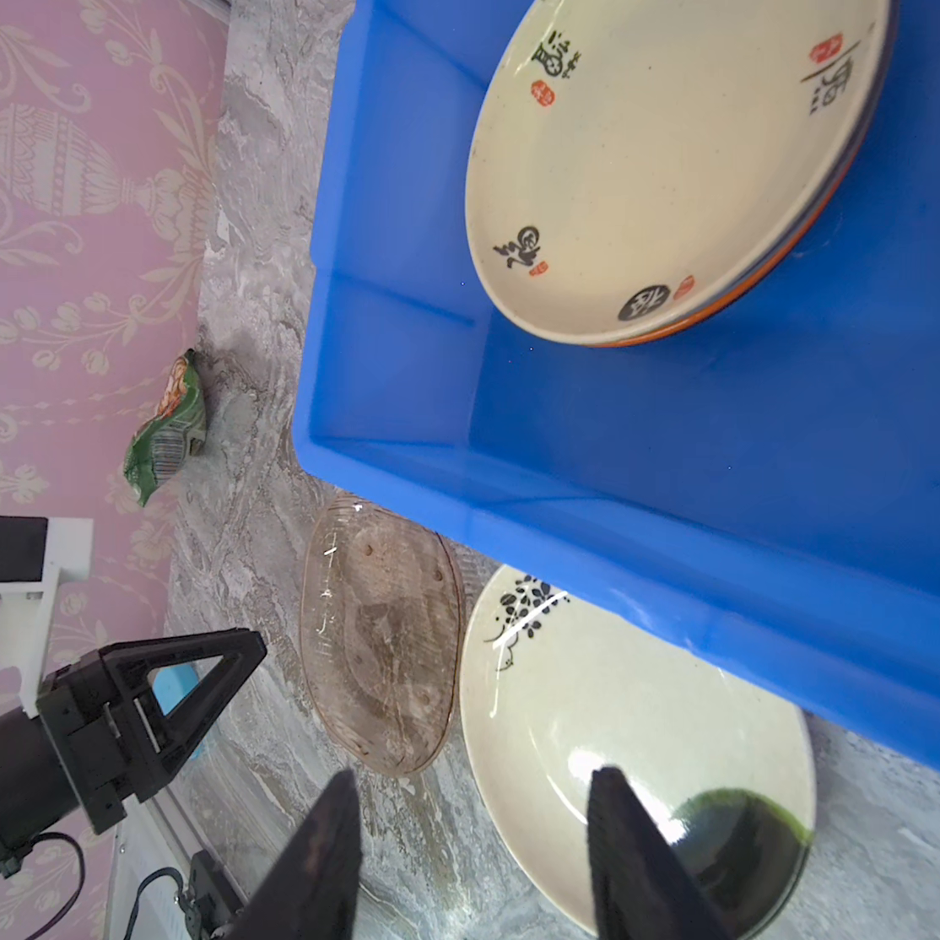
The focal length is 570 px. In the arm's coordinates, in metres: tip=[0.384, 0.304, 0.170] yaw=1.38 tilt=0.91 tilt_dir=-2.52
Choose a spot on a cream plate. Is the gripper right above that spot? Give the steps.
Cream plate: pixel (677, 104)
Where the gripper would land: (750, 660)
Offset right in the picture: about -0.004 m
Offset up in the picture: about 0.184 m
Picture right, in the arm's axes = (cos(yaw), sin(yaw)) = (cos(1.38), sin(1.38)) = (0.190, 0.982)
Picture up, in the arm's axes = (-sin(yaw), cos(yaw)) = (-0.982, 0.190)
Move = offset right * picture right + offset up * picture up = -0.004 * (0.190, 0.982) + 0.184 * (-0.982, 0.190) = (-0.181, 0.031) m
Target = tip + move = (0.384, 0.304) + (-0.181, 0.031) = (0.203, 0.335) m
Length of the move = sqrt((-0.181)^2 + 0.031^2) = 0.184 m
Lined up (within 0.02 m)? 0.184 >= 0.02, so no
